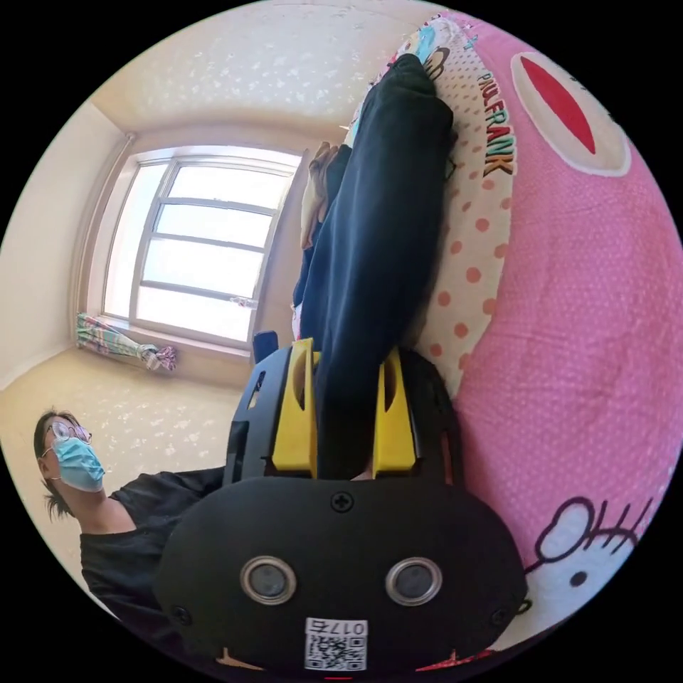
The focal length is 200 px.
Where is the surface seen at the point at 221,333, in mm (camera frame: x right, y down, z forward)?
(-1128, -152, 1649)

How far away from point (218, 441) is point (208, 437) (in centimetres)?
7.6

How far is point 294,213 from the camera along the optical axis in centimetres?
138.5

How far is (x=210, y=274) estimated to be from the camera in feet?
4.90

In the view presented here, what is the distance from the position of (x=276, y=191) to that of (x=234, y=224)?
491mm

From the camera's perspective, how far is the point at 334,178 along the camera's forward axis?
0.38 m

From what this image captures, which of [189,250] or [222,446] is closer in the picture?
[222,446]

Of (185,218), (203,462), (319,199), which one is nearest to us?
(319,199)

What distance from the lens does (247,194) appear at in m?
1.38

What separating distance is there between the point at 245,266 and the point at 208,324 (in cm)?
63.6

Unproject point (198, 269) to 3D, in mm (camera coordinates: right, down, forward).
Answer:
(-1311, -723, 1448)

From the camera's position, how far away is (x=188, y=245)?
135.1cm

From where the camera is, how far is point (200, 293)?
4.913ft

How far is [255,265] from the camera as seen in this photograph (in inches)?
61.95

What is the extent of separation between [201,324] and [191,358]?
34.1cm

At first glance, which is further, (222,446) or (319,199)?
(222,446)

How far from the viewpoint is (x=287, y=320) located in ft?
5.27

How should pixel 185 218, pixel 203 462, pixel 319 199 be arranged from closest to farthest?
pixel 319 199
pixel 203 462
pixel 185 218

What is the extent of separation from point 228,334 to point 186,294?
1.858 feet

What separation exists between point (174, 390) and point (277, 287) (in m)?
1.21

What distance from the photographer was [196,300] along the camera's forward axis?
1512 millimetres

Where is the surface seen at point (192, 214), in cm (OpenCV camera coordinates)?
(-141.1, -126.4, 128.4)
